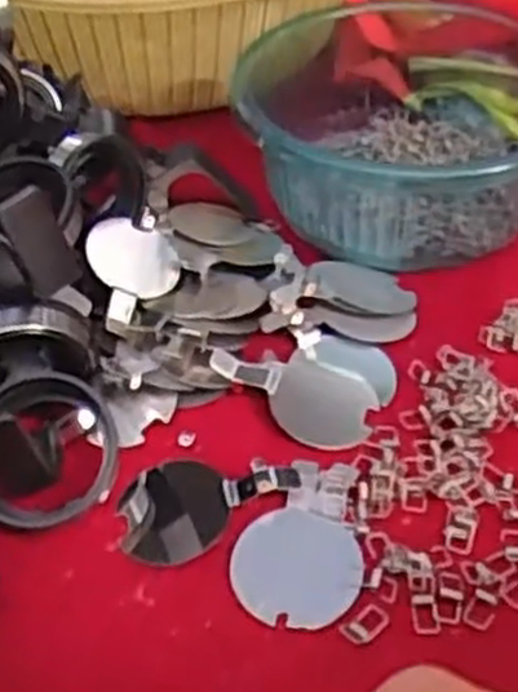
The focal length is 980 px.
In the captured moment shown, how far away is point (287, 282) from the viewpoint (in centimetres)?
56.8

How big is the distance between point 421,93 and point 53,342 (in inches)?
14.22

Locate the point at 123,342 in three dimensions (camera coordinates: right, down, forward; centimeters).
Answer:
(-7.2, -0.2, 51.9)

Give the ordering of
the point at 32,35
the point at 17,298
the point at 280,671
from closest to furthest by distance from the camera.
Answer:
the point at 280,671
the point at 17,298
the point at 32,35

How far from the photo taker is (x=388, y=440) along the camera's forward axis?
49.2 centimetres

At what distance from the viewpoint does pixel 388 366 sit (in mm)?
536

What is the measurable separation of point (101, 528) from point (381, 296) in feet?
0.69

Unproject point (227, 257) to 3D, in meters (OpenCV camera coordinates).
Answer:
(-0.019, -0.053, 0.587)

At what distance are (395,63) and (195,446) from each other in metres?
0.34

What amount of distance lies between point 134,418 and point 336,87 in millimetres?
313

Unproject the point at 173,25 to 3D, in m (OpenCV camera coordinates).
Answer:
(-0.055, -0.208, 0.618)

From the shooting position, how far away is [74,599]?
0.43 metres

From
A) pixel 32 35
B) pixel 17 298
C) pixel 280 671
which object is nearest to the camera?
pixel 280 671

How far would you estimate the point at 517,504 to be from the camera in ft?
1.53

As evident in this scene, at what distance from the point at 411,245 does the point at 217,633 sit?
27.6 cm

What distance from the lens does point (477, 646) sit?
1.372ft

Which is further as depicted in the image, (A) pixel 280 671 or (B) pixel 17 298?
(B) pixel 17 298

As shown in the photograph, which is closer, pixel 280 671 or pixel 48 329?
pixel 280 671

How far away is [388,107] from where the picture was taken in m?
0.68

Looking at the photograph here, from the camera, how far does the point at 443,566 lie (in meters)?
0.44

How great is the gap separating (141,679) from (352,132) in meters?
0.42

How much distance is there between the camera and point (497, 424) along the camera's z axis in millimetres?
496

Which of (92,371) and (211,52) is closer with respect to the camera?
(92,371)
